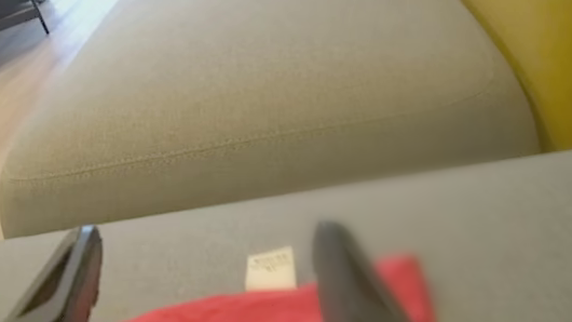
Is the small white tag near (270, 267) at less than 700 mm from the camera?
yes
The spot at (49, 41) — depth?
2125 mm
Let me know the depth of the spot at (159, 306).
272 mm
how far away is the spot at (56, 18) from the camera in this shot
2390 mm
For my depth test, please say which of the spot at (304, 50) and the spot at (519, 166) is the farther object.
the spot at (304, 50)
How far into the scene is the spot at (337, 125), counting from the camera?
507 mm
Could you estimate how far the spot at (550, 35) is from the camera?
521 mm
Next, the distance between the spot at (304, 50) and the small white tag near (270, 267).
333 mm
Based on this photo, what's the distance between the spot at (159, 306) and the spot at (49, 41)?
2145 mm
